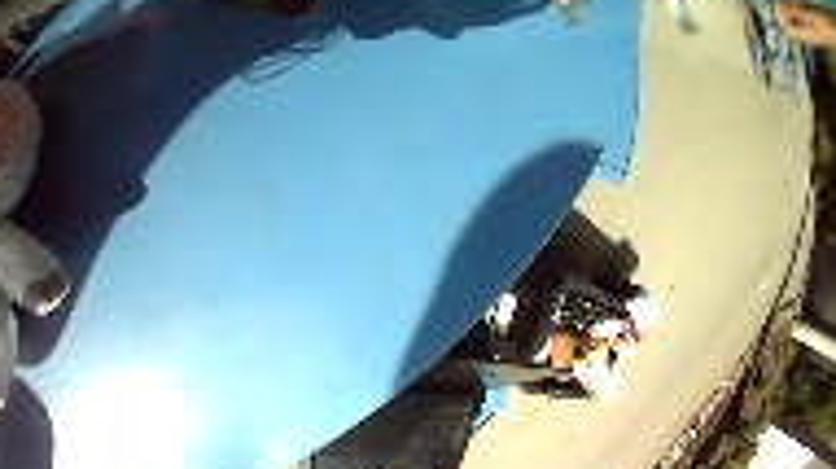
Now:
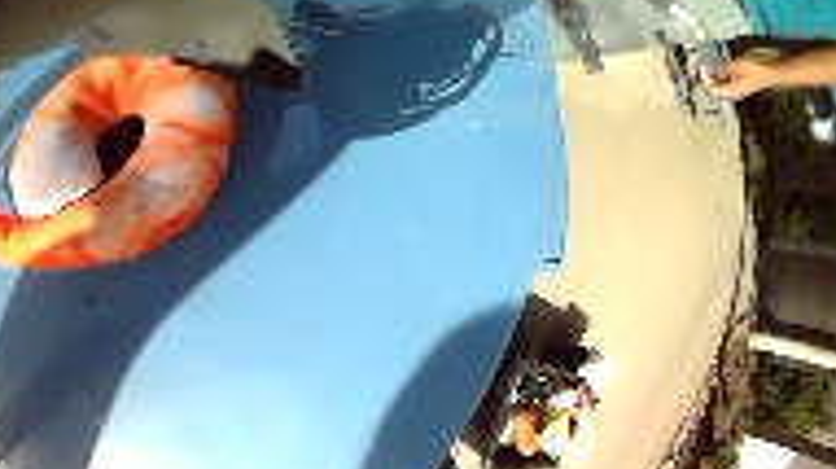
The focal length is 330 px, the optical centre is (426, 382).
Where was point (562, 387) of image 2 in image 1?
[606, 317]
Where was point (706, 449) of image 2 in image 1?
[730, 426]
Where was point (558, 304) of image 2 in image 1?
[612, 236]
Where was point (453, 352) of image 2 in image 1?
[537, 164]
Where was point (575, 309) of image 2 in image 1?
[628, 247]
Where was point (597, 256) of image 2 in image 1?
[657, 195]
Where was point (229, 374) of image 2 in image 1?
[315, 109]
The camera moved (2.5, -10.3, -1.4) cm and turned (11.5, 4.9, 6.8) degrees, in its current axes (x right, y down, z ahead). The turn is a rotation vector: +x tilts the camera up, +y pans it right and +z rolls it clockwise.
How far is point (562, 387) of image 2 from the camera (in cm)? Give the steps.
Match in image 1: (606, 317)
Lens distortion: too large to triangulate
Depth by eye ≈ 115.0 cm
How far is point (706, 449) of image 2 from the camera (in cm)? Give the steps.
Match in image 1: (730, 426)
Lens distortion: too large to triangulate
Depth by eye ≈ 429.8 cm
